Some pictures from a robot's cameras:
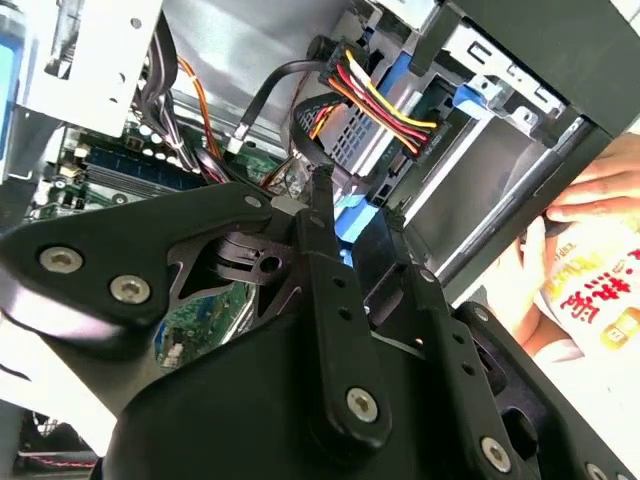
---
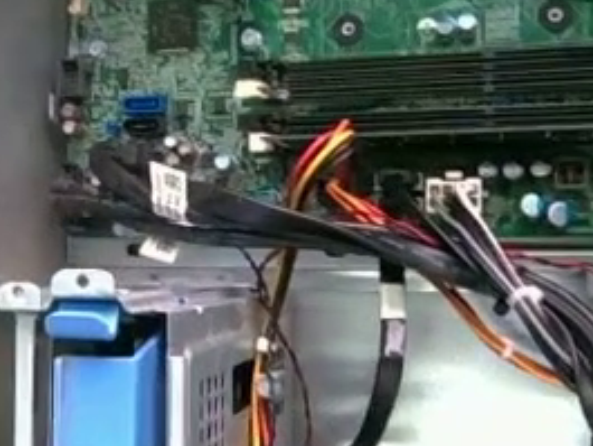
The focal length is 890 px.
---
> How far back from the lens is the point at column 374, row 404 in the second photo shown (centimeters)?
about 30 cm
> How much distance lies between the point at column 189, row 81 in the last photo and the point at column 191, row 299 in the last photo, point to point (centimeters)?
about 13 cm
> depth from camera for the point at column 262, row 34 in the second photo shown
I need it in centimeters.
about 35 cm
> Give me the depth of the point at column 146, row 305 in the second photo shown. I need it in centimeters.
about 22 cm
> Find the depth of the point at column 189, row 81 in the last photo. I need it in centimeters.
about 36 cm
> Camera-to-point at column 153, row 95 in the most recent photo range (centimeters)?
about 35 cm
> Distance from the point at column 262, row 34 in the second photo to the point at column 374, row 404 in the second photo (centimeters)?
about 15 cm
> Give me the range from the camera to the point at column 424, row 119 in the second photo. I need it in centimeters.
about 33 cm
